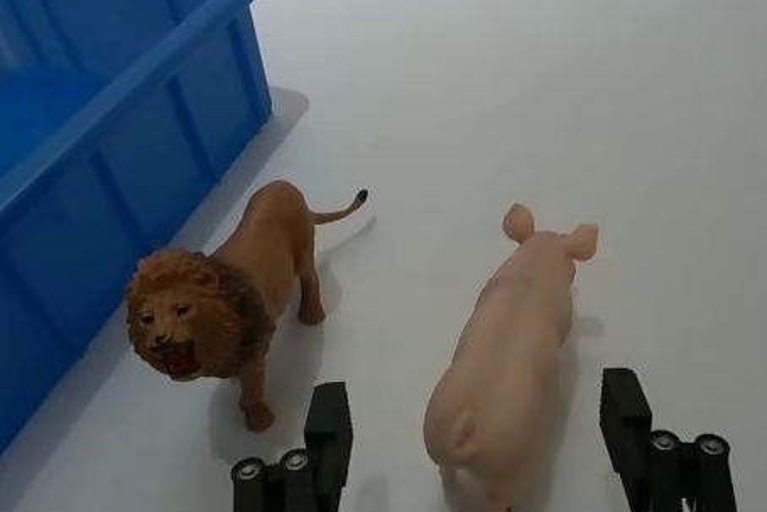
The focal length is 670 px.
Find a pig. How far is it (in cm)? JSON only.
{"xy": [484, 428], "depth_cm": 16.4}
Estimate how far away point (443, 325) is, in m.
0.239
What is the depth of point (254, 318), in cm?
17.7
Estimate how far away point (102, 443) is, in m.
0.209
